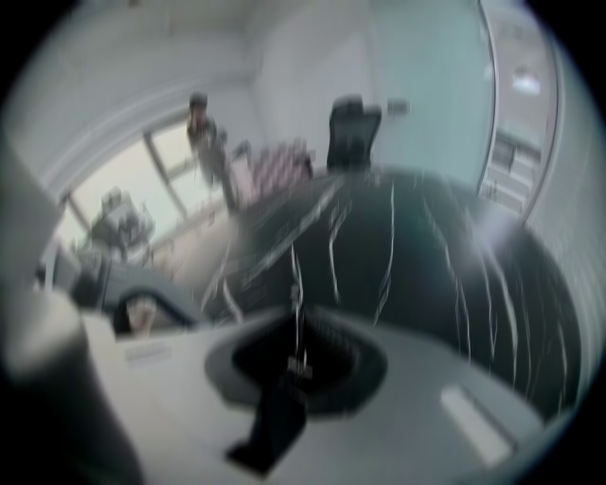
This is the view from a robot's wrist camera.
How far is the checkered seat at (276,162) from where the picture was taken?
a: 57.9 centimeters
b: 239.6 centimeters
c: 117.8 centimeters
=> c: 117.8 centimeters
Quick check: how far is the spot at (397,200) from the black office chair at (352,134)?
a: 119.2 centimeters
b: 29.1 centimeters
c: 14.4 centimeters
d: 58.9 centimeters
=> a: 119.2 centimeters
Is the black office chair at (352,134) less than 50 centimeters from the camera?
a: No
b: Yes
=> a: No
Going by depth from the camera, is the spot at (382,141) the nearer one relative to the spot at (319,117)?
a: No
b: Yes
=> b: Yes
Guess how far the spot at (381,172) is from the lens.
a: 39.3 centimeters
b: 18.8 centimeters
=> a: 39.3 centimeters
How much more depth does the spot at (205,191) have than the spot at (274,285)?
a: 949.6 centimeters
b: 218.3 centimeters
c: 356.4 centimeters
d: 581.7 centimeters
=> b: 218.3 centimeters
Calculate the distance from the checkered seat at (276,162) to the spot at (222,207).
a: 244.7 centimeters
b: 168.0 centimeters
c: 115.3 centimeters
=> b: 168.0 centimeters
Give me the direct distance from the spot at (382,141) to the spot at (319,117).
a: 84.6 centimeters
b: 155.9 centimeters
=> a: 84.6 centimeters
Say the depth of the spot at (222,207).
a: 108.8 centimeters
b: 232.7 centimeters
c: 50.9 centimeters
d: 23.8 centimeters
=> b: 232.7 centimeters
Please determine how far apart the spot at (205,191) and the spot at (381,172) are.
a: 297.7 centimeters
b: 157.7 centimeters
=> a: 297.7 centimeters
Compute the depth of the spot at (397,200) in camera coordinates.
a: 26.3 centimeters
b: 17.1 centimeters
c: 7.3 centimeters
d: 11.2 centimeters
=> a: 26.3 centimeters
